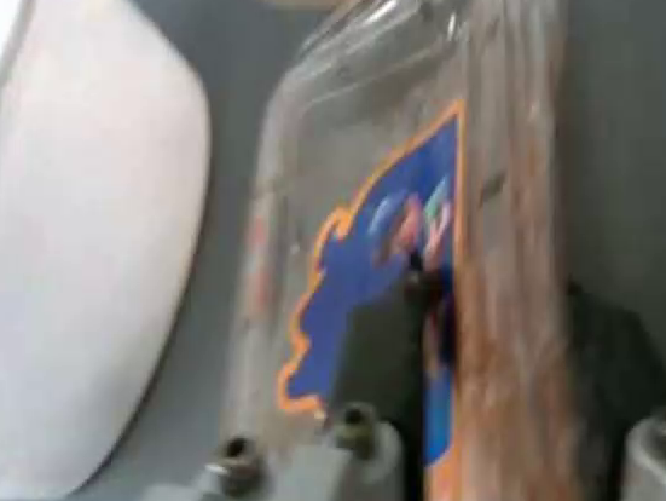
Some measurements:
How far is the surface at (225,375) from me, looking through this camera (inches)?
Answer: About 9.4 inches.
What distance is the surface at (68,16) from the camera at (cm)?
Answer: 26.3 centimeters from the camera.
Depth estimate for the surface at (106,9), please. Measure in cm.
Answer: The depth is 28.3 centimeters.
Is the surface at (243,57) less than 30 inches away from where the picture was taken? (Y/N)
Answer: Y.
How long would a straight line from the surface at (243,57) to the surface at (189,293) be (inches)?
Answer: Approximately 3.7 inches.
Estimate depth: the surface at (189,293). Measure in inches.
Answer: 11.2 inches from the camera.
